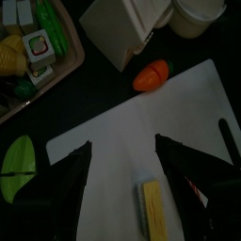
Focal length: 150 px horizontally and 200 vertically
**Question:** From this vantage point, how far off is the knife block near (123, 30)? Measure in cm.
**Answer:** 20.6 cm

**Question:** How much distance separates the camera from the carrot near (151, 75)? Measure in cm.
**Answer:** 28.1 cm

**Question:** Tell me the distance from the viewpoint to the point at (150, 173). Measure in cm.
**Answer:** 28.7 cm

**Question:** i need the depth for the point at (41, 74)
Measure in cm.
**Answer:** 24.6 cm

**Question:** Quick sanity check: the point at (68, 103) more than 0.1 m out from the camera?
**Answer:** Yes

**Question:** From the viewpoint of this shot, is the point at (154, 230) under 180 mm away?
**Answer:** No

